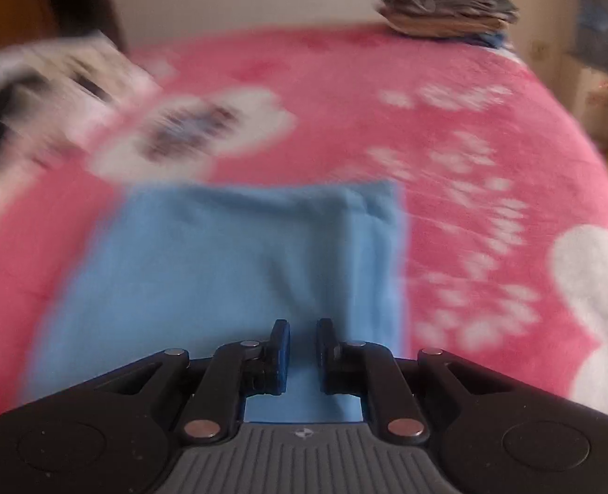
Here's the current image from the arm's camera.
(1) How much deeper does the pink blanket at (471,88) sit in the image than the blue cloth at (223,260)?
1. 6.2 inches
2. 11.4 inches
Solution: 1. 6.2 inches
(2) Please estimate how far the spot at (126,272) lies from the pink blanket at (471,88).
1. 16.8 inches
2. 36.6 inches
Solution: 1. 16.8 inches
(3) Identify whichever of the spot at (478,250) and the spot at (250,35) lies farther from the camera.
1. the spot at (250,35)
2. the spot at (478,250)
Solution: 1. the spot at (250,35)
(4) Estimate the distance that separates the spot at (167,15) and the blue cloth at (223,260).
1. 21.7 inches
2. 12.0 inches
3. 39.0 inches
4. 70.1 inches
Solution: 4. 70.1 inches
